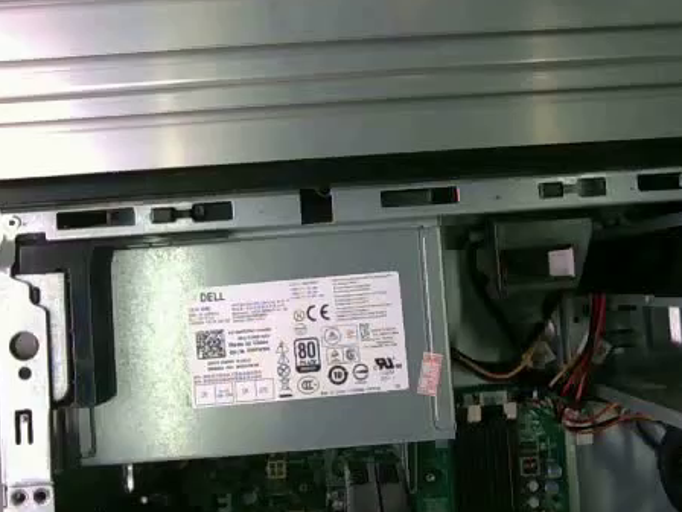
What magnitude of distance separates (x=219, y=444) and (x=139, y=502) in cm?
10.1

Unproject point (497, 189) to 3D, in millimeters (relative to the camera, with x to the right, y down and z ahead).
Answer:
(54, -23, 210)

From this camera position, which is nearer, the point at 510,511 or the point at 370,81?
the point at 510,511

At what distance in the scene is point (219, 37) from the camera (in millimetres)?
381

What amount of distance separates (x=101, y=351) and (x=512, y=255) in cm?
15.1

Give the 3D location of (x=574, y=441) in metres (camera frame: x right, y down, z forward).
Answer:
(0.141, 0.111, 0.361)

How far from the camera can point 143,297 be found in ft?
0.70

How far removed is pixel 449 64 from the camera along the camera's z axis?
0.38 meters

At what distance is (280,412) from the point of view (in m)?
0.21

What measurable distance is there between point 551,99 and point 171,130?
24.2 cm

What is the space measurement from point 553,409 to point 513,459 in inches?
1.57

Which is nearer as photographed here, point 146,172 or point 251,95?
point 146,172

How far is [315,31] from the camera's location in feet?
1.25

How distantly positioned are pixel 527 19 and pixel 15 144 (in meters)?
0.33

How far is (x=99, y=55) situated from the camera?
378 millimetres

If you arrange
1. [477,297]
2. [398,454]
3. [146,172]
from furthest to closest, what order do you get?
[477,297]
[398,454]
[146,172]

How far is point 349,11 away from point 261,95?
7.8 cm

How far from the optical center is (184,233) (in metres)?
0.21

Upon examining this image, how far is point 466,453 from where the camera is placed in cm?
34.8

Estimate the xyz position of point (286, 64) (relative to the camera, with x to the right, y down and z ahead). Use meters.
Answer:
(-0.034, -0.121, 0.381)

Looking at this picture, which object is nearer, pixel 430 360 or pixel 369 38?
pixel 430 360

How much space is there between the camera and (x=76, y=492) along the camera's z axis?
0.22 meters

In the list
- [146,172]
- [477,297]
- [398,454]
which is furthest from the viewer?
[477,297]
